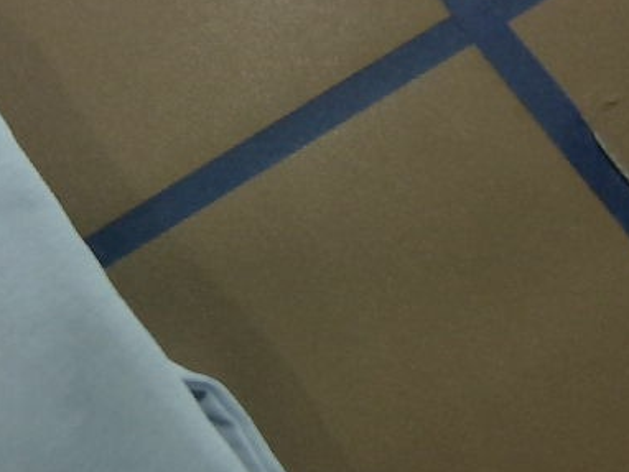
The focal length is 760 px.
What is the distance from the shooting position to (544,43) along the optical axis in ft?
0.63

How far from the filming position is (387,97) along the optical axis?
193mm

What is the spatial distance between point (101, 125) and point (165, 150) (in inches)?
0.79

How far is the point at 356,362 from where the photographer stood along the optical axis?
17.3 cm

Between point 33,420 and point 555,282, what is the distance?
0.12 m

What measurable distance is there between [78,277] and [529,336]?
0.10 m

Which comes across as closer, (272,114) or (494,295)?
(494,295)

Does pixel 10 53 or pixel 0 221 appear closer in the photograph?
pixel 0 221

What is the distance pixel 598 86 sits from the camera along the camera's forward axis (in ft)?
0.61

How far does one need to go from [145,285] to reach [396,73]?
8.3 centimetres

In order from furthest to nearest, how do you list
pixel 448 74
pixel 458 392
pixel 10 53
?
1. pixel 10 53
2. pixel 448 74
3. pixel 458 392

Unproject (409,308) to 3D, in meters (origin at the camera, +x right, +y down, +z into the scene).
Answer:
(0.022, 0.017, 0.175)

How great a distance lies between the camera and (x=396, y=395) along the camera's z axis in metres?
0.17

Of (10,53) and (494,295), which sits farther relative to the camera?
(10,53)

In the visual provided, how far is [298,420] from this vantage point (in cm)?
17.1

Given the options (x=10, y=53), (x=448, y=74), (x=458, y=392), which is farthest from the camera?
(x=10, y=53)

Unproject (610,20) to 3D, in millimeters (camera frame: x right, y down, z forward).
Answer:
(74, -54, 191)

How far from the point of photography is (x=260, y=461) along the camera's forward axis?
16.8 centimetres

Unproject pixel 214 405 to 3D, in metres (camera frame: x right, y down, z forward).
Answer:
(-0.022, 0.038, 0.172)

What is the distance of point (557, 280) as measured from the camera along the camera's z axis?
0.17 metres

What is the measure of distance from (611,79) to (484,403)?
85 millimetres

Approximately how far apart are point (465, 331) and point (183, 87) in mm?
97

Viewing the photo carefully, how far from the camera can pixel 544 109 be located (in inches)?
7.31
